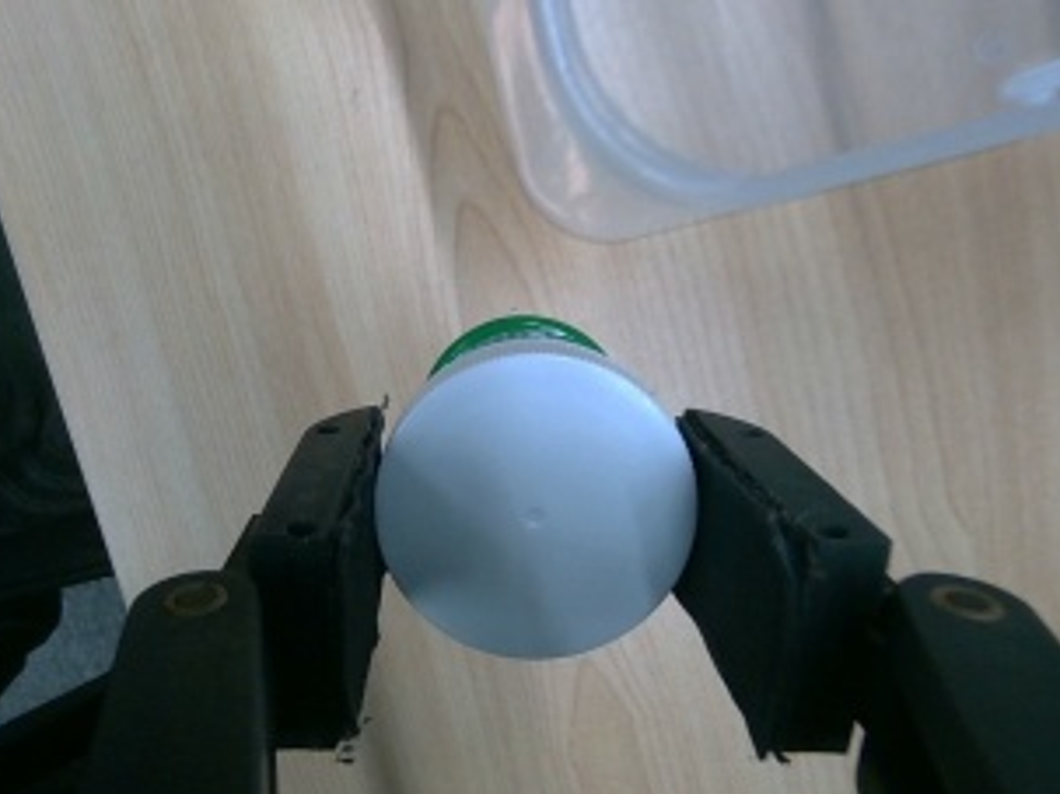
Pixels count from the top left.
Order the box and the small white bottle by distance to the camera: which is closest?
the small white bottle
Can the hand, opened 50mm, get around the small white bottle? (Y/N)
Y
Please estimate how far the box at (809, 106) lies from the small white bottle at (533, 522). A rough figure will do.
198mm
